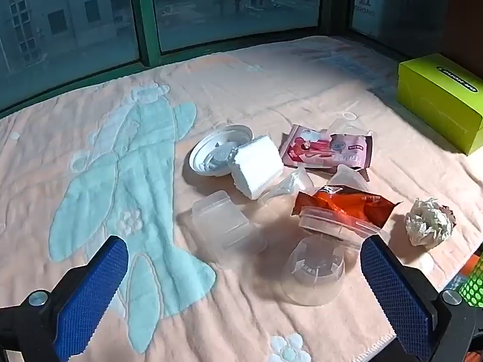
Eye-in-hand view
Viewed from the camera, which direction does the white foam block at (256, 165) move if it trades places with the red snack wrapper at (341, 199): left or right? Answer: right
If you reflected this image in a mirror held along its side edge, would the reflection show the red snack wrapper to the left or right of the white foam block at (256, 165)? Answer: left
Assuming identical actual sizes, which would cover more pixels: the red snack wrapper or the round lid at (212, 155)? Answer: the red snack wrapper
